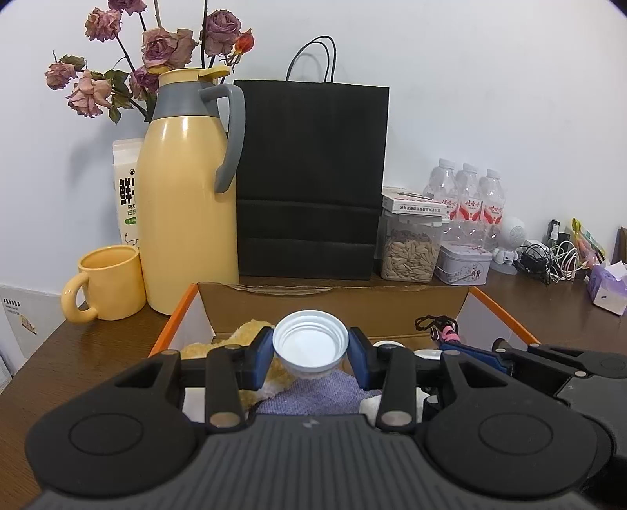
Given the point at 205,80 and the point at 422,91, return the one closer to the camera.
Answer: The point at 205,80 is closer to the camera.
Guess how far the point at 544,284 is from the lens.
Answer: It's about 526 millimetres away.
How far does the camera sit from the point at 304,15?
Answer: Close to 428 millimetres.
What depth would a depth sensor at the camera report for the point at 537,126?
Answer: Looks like 517 millimetres.
